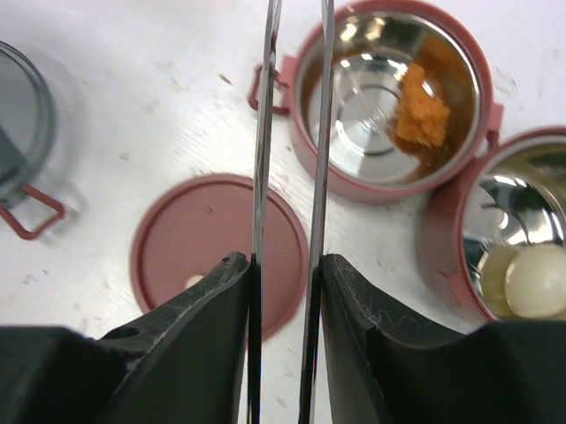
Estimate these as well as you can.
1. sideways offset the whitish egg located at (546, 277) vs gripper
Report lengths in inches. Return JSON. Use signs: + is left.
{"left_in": -7.5}
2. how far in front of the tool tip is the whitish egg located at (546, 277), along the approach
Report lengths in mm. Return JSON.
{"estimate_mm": 61}
